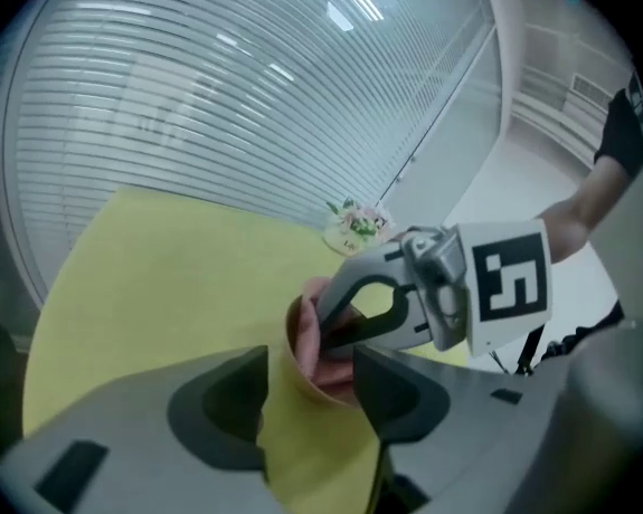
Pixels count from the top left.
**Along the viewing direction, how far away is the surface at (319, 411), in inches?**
Around 4.7in.

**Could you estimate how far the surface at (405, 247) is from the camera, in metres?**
0.128m or so.

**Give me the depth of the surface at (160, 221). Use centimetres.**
Looks like 19.0cm.

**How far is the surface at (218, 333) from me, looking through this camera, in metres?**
That's 0.132m.

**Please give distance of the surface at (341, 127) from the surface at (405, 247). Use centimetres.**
Somewhere around 41.9cm.

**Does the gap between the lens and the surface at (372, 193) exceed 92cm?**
no

